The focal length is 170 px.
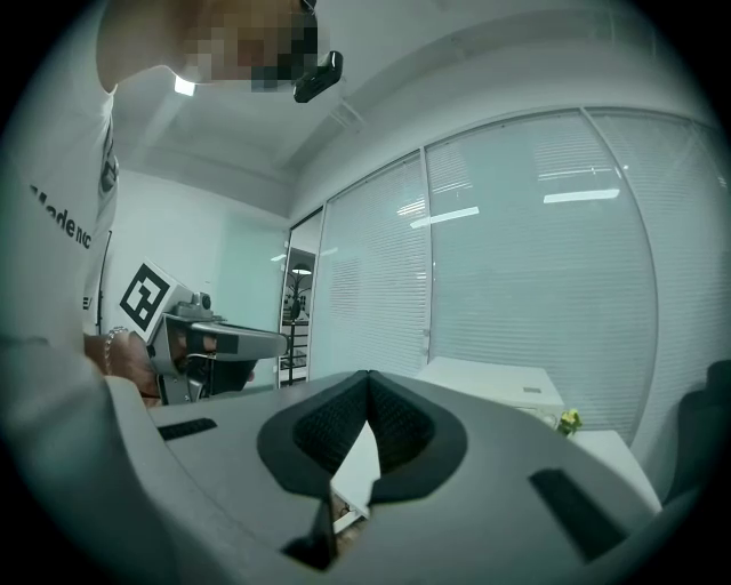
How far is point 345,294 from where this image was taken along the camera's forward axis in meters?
1.260

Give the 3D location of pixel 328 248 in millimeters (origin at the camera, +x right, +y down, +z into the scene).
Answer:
(-342, -378, 1496)

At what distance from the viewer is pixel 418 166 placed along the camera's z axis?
38.27 inches

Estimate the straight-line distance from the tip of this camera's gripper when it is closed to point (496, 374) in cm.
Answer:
55.9

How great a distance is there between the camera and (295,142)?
1763 mm

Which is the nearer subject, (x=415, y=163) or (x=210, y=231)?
(x=415, y=163)

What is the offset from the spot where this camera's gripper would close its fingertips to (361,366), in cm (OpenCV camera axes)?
(-2.6, 43.5, 95.6)

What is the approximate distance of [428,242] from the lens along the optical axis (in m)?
0.864

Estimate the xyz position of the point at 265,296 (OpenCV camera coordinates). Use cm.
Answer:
(-127.2, 7.2, 199.1)

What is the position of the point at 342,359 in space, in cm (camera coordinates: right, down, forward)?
(-17.7, 49.6, 119.1)

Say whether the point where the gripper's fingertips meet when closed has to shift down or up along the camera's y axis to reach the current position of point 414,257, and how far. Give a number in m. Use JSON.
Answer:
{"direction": "up", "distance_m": 0.236}

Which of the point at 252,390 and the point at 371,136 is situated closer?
the point at 371,136

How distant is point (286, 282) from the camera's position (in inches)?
86.00

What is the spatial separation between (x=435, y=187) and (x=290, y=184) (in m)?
2.310

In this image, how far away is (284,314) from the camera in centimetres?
218.3

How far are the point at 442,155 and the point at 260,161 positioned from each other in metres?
2.494

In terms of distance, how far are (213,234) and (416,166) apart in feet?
7.145

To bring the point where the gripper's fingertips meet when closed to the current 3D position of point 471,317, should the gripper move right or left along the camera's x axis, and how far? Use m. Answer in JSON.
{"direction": "right", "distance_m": 0.465}

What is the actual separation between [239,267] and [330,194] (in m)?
1.360

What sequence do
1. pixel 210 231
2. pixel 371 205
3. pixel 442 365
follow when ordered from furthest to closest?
pixel 210 231 > pixel 371 205 > pixel 442 365

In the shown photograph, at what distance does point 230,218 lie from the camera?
1.681 meters

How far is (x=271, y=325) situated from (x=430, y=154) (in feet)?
7.790

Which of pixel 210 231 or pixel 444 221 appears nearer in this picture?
pixel 444 221

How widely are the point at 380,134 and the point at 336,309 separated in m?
1.593

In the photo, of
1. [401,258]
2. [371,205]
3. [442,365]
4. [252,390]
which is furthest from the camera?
[252,390]

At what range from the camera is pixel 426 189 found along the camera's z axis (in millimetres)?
899

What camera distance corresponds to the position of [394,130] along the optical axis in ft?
3.718
